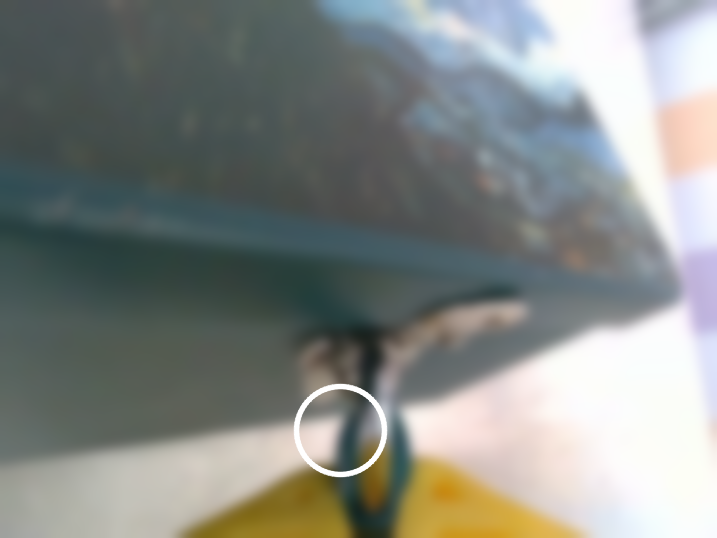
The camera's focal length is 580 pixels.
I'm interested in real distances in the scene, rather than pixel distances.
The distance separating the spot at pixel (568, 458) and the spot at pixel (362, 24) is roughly eleven inches.
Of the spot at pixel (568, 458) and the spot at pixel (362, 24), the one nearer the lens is the spot at pixel (362, 24).
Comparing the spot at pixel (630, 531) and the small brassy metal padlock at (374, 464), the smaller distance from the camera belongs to the small brassy metal padlock at (374, 464).
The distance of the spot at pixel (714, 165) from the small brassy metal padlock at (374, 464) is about twenty-seven inches.
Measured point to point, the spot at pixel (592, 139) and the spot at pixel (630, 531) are eleven inches apart.
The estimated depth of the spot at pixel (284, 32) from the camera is three inches.
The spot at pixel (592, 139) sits five inches from the camera.
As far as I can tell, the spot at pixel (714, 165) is twenty-four inches from the camera.
